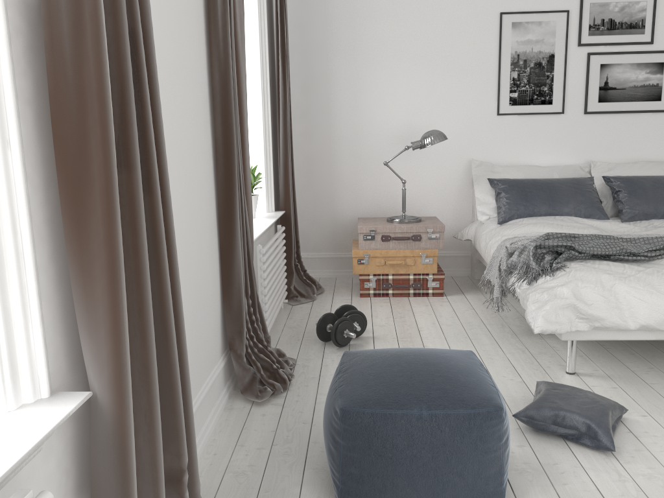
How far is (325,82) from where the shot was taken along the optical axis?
4.81 metres

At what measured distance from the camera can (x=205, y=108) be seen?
7.98 feet

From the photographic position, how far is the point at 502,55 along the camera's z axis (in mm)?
4701

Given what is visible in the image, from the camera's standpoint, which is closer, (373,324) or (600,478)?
(600,478)

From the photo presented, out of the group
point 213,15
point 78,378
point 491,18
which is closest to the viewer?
point 78,378

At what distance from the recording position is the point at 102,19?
1.10 metres

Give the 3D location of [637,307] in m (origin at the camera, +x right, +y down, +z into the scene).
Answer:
(1.42, 0.27, 2.67)

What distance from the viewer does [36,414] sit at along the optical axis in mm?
1089

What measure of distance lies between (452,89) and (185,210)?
329 cm

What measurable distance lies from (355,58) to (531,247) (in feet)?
8.06

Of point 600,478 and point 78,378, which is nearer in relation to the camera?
point 78,378

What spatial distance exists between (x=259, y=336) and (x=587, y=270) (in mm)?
1657

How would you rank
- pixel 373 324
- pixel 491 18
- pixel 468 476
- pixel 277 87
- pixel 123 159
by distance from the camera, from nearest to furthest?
1. pixel 123 159
2. pixel 468 476
3. pixel 373 324
4. pixel 277 87
5. pixel 491 18

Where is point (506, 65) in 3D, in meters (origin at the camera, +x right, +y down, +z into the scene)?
(1.43, -1.51, 4.71)

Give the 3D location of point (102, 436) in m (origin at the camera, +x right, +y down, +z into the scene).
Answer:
(-0.48, 0.39, 1.20)

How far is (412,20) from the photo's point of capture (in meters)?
4.69

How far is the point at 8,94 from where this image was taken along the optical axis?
105 cm

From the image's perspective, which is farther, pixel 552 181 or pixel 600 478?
pixel 552 181

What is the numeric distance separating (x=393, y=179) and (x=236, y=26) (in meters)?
2.49

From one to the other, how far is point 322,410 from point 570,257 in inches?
61.4

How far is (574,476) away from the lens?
2.02m

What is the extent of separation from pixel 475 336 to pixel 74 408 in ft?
9.01

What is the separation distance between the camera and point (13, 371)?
1103 mm
